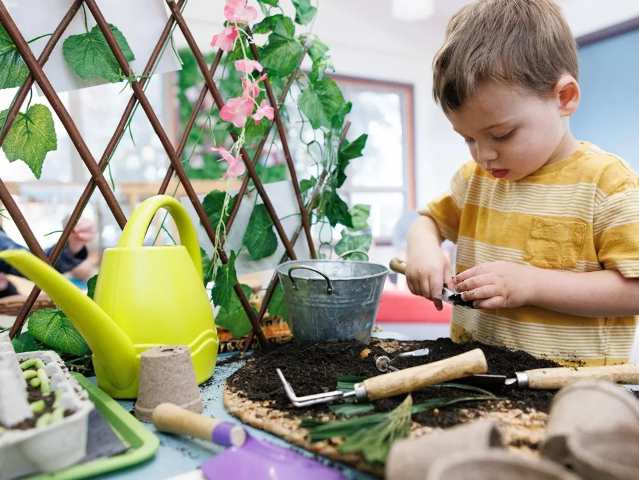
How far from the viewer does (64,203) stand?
10.1 ft

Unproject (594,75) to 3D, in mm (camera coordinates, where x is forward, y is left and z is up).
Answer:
(3253, -1887, 1130)

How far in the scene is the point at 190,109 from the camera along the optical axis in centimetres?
331

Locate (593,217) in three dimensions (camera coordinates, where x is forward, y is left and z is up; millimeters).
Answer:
(728, -422, 34)

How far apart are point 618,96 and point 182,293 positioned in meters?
3.42

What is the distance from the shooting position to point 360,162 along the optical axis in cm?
417

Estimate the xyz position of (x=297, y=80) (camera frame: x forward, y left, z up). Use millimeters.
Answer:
(935, 43, 312)

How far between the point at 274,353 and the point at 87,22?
549 mm

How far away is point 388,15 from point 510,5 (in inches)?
127

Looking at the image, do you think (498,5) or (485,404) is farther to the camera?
(498,5)

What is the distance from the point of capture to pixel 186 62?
3027 millimetres

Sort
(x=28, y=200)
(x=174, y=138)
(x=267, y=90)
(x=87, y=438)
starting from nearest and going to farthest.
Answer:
(x=87, y=438) < (x=267, y=90) < (x=28, y=200) < (x=174, y=138)

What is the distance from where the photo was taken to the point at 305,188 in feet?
3.12

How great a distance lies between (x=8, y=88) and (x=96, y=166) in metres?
0.14

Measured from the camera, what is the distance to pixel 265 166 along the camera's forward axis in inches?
46.9

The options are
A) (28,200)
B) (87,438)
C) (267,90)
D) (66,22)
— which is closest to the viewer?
(87,438)

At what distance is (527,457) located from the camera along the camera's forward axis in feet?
0.98

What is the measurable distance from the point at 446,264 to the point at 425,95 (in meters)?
3.89

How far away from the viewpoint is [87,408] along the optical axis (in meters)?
0.41

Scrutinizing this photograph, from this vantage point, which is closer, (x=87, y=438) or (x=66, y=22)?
(x=87, y=438)

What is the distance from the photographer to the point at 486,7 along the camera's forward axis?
75 cm

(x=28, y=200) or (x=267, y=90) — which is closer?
(x=267, y=90)

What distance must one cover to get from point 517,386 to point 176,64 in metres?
0.68
